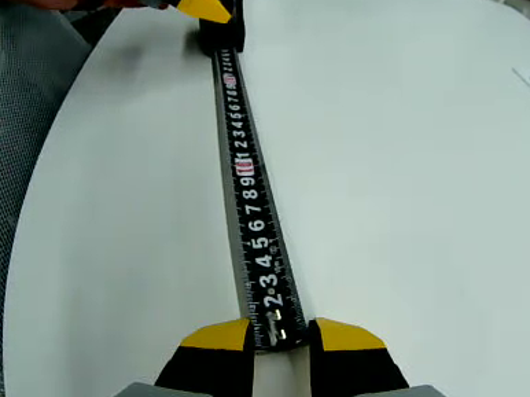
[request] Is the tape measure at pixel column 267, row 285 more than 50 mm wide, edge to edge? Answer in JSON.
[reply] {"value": false}
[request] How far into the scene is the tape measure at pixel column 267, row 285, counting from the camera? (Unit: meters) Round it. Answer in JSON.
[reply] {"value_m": 0.12}
